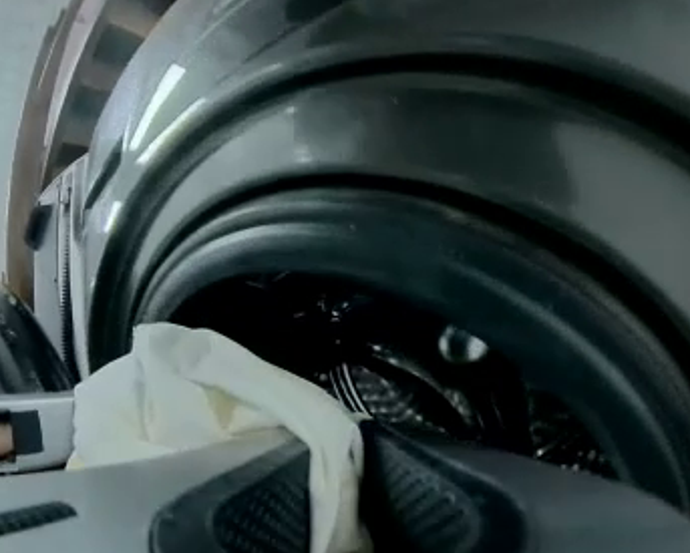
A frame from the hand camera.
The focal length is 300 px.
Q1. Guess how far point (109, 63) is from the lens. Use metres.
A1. About 0.980 m

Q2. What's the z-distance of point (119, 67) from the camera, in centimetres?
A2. About 102.3 cm

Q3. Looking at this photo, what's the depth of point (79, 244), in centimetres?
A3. About 52.6 cm

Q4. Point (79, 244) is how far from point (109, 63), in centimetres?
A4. About 109.8 cm

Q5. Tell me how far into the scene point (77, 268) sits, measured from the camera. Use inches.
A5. About 20.5 in

